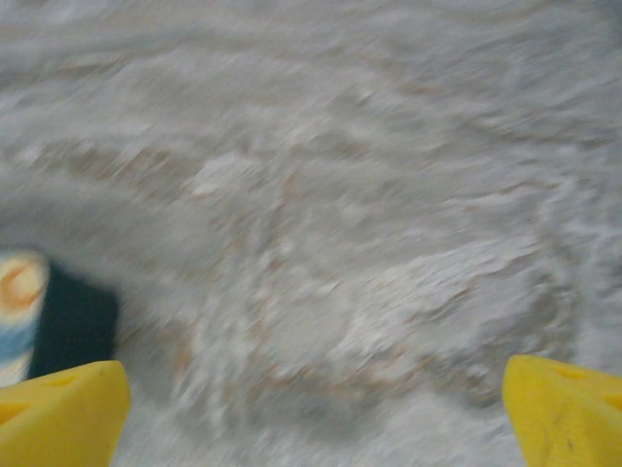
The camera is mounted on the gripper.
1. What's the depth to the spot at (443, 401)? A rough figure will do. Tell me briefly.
It's about 227 millimeters away.
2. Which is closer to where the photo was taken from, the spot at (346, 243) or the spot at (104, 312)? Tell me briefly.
Looks like the spot at (104, 312).
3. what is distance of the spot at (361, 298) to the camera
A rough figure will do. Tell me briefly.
About 247 millimeters from the camera.
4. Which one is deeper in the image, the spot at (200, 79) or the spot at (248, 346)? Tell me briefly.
I think the spot at (200, 79).
